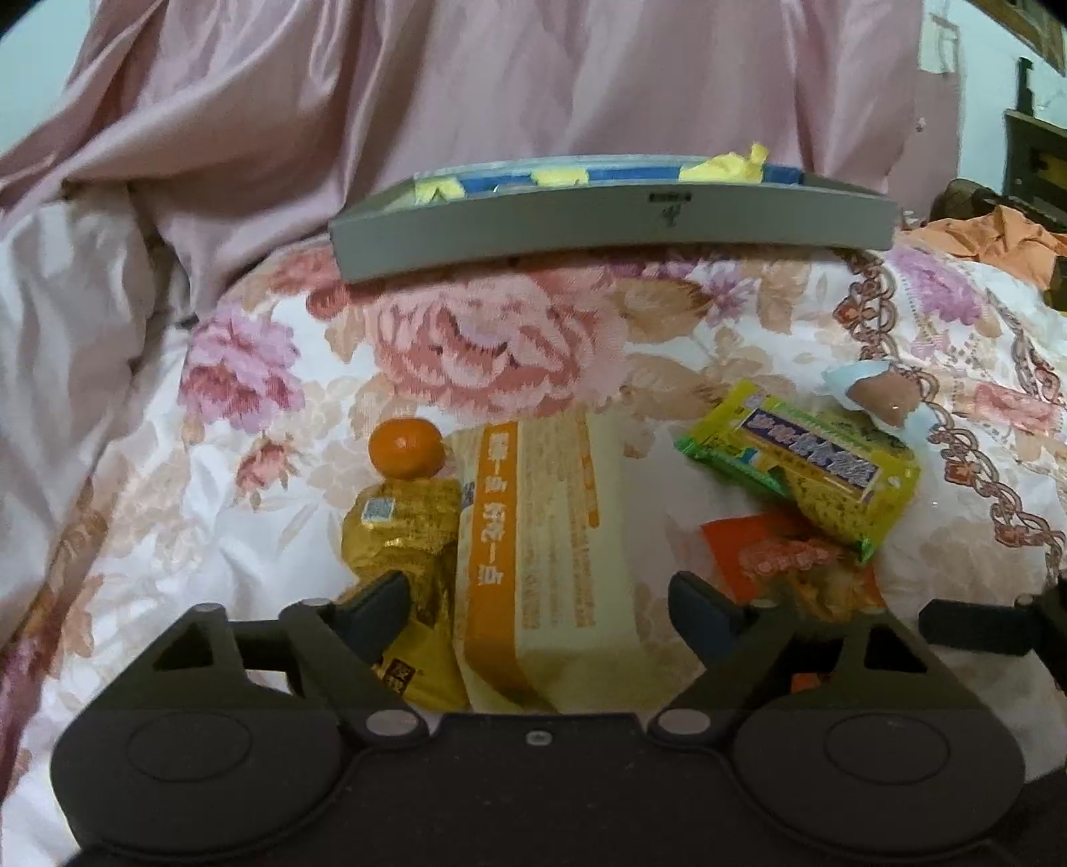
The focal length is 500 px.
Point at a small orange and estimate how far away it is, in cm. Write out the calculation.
Location: (407, 449)
Edge pixels: (368, 452), (445, 445)
Apparent size = √((445 − 368)² + (452 − 445)²) = 77 px
True size ≈ 3.7 cm
Distance = focal length × true size / apparent size = 500 × 3.7 / 77 = 24.0 cm
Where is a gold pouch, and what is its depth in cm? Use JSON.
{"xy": [403, 541], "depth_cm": 19.5}
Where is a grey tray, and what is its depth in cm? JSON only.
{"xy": [614, 230], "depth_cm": 24.2}
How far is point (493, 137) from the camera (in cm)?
47.5
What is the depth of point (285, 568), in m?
0.20
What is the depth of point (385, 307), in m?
0.27
